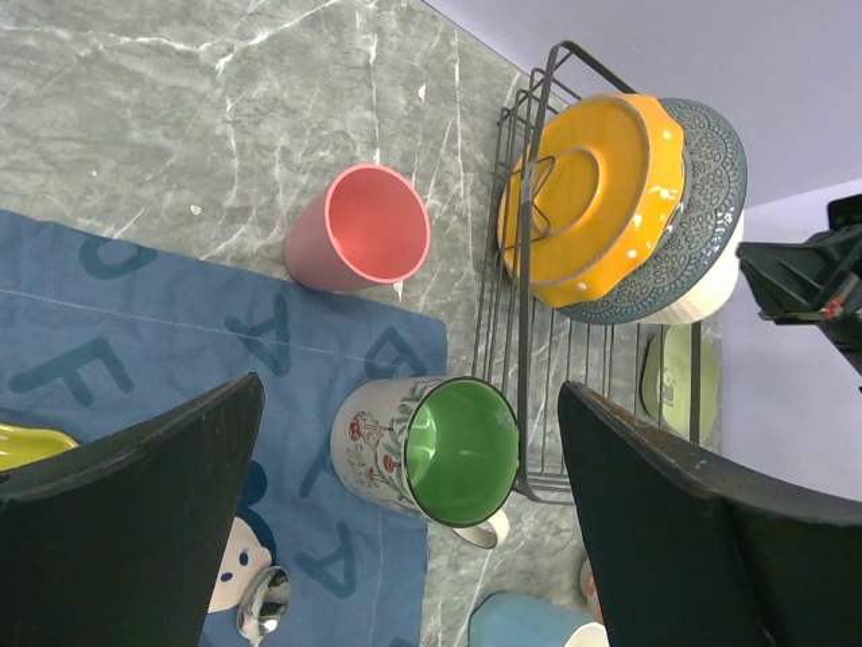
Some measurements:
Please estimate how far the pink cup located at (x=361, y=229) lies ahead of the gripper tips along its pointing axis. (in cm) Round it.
around 23 cm

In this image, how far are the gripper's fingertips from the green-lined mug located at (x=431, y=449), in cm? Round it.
around 31 cm

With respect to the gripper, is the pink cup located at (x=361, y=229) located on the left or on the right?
left

